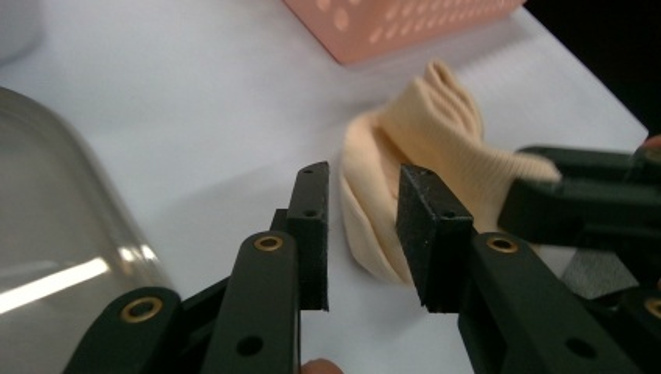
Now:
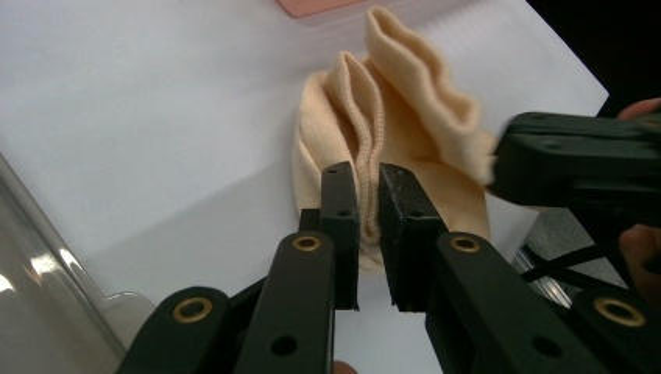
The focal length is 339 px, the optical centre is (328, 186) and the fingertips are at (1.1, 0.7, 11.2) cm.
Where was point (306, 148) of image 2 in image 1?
[348, 184]
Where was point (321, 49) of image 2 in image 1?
[365, 92]
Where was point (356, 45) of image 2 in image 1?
[397, 89]
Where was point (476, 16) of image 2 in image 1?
[509, 58]
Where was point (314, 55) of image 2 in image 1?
[358, 98]
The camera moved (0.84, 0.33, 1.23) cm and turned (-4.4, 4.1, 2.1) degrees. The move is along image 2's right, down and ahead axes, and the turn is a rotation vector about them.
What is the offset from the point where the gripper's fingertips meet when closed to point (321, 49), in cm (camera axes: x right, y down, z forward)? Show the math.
Same point in image 1: (365, 92)
Lens distortion: small
Corrected for the turn = (365, 92) rotated by (4.4, -4.1, -2.1) degrees = (337, 63)
Shift in x = 337 - 321 = 16 px
Pixels from centre = 337 - 328 = 9 px
Depth = (focal length * move right - pixels from centre * move ahead) / shift = (339 * 0.84 - 9 * 1.23) / 16 = (284.76 - 11.07) / 16 = 273.69 / 16 = 17.1 cm
Right of the camera = (x - centre x) * depth / focal length = (321 - 328) * 17.1 / 339 = -0.4 cm
Down from the camera = (y - centre y) * depth / focal length = (49 - 186) * 17.1 / 339 = -6.9 cm
Offset = (right, down, depth) - fingertips = (-0.4, -6.9, 17.1) - (1.1, 0.7, 11.2) = (-1.5, -7.6, 5.9) cm
Between the fingers? no
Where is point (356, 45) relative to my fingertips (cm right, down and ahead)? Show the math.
Same point in image 1: (397, 89)
Lens distortion: small
Corrected for the turn = (397, 89) rotated by (4.4, -4.1, -2.1) degrees = (369, 59)
Shift in y = 59 - 45 = 14 px
Pixels from centre = 59 - 186 = -127 px
Depth = (focal length * move down - pixels from centre * move ahead) / shift = (339 * 0.33 - (-127) * 1.23) / 14 = (111.87 - (-156.21)) / 14 = 268.08 / 14 = 19.1 cm
Right of the camera = (x - centre x) * depth / focal length = (356 - 328) * 19.1 / 339 = 1.6 cm
Down from the camera = (y - centre y) * depth / focal length = (45 - 186) * 19.1 / 339 = -7.9 cm
Offset = (right, down, depth) - fingertips = (1.6, -7.9, 19.1) - (1.1, 0.7, 11.2) = (0.5, -8.6, 7.9) cm
Between the fingers? no
